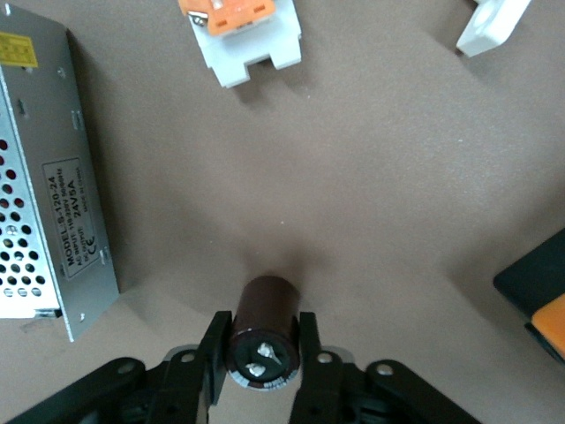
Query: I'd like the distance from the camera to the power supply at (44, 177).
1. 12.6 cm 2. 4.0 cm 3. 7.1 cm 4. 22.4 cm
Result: 1. 12.6 cm
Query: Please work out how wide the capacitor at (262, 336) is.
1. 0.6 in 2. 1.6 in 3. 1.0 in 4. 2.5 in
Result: 3. 1.0 in
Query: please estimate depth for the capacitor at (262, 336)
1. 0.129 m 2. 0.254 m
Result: 1. 0.129 m
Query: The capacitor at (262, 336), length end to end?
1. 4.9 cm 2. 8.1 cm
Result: 1. 4.9 cm
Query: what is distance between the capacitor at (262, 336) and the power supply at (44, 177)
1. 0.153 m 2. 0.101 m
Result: 2. 0.101 m
